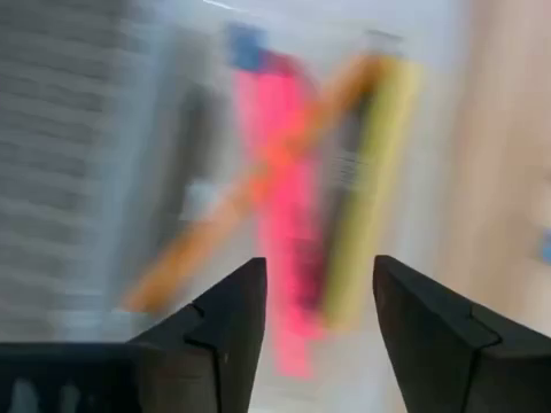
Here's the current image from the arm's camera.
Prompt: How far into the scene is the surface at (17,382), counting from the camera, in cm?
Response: 4

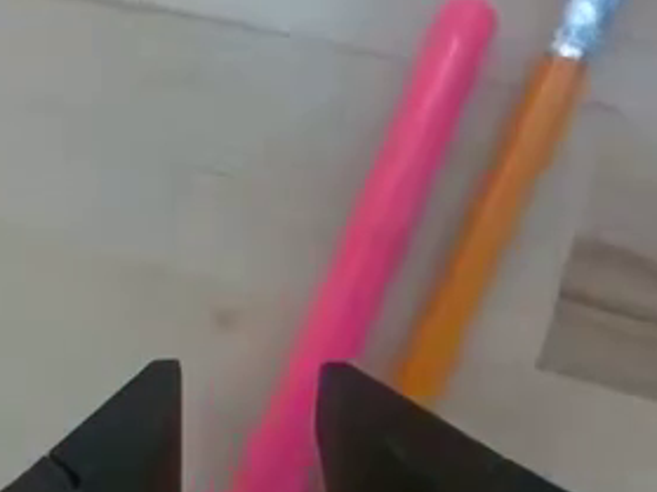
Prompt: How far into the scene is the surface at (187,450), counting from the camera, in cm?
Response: 14

